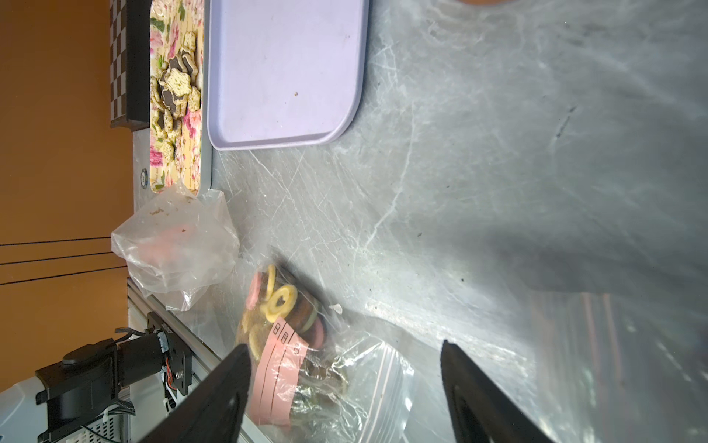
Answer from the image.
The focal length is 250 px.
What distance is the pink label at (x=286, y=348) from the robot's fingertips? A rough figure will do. About 4 in.
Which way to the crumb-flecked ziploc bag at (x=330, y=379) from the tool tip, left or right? Left.
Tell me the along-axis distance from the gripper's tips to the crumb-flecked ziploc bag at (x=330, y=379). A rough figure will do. About 2 in.
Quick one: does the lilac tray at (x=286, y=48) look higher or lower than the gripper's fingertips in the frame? Higher.
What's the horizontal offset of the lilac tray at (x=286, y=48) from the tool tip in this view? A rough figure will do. Left by 2 in.
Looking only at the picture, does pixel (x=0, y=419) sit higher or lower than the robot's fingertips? Lower.
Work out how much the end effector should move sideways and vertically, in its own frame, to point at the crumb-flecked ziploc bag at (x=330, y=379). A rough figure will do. Left by 1 in and down by 4 in.
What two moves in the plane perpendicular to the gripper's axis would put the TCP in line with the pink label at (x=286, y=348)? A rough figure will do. Left by 2 in and down by 3 in.
